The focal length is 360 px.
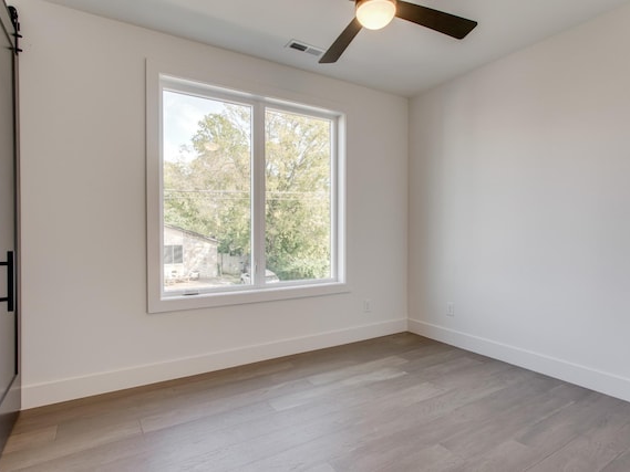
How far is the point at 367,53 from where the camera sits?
3155 mm

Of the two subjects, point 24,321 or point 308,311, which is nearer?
point 24,321

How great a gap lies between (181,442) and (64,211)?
172 cm

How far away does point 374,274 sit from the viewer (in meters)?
4.05

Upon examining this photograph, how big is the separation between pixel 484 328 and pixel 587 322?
885mm

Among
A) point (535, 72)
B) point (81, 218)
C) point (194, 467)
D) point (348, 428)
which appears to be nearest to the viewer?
point (194, 467)

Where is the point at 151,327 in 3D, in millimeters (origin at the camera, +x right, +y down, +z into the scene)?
(-1277, 716, 2804)

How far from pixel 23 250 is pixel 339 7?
105 inches

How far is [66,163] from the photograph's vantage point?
98.6 inches

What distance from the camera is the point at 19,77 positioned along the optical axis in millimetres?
2356

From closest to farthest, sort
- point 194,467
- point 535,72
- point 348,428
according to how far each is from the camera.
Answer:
1. point 194,467
2. point 348,428
3. point 535,72

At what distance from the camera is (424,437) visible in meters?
2.08

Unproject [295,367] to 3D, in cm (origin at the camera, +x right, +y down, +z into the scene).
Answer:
(-17, 114, 313)

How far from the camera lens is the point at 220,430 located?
2.14 m

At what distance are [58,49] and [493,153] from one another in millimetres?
3595

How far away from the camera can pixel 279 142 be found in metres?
3.53

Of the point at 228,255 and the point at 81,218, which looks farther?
the point at 228,255

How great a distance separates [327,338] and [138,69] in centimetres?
289

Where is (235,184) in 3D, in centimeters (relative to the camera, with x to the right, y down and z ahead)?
(-73, -47, 328)

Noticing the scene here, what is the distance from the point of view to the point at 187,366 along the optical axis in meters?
2.93

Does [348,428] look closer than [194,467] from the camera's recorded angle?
No

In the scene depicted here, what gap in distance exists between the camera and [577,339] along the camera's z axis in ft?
9.23

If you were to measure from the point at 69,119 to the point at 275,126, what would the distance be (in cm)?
167
